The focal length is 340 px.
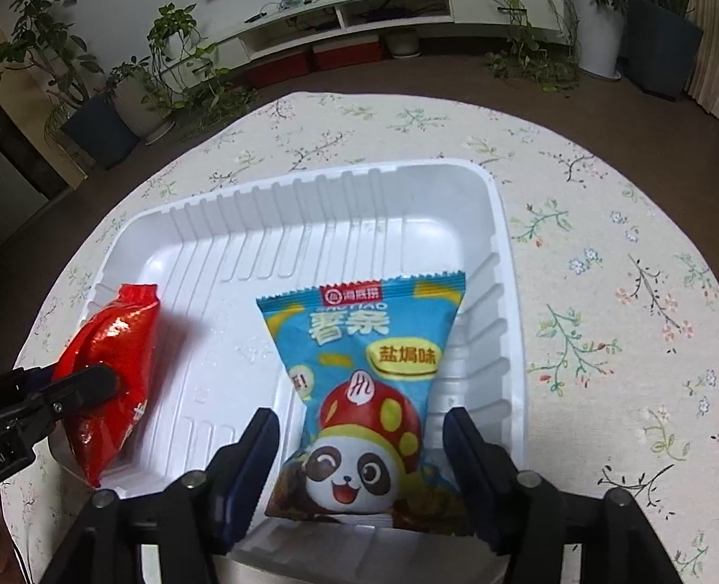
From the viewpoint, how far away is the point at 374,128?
254 mm

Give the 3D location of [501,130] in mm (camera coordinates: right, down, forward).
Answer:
(108, -127, 223)

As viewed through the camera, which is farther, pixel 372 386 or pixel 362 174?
pixel 362 174

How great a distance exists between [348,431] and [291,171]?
0.209 meters

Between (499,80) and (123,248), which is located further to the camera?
(499,80)

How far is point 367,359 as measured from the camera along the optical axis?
0.370 feet

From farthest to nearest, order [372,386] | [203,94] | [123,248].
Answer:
[203,94], [123,248], [372,386]

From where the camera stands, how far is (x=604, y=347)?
0.126 m

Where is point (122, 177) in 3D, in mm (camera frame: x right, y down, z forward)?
(-1452, -753, 1615)

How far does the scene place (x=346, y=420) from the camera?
3.88 inches

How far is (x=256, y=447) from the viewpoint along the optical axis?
0.084 metres

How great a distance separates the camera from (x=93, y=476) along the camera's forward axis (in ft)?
0.357

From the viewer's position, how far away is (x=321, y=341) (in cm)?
12.1

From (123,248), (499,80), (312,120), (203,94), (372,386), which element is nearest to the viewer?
(372,386)

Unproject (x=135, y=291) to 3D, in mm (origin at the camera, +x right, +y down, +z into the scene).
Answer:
(-125, -4, 158)

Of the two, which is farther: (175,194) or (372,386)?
(175,194)

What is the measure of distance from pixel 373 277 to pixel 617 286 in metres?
0.133

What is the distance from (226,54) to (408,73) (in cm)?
91.2

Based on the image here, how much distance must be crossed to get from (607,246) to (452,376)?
0.120m

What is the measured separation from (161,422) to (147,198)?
0.254 m

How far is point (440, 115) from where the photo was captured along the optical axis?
248mm

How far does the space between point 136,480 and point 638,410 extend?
25.7 centimetres

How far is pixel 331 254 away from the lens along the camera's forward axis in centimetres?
18.9
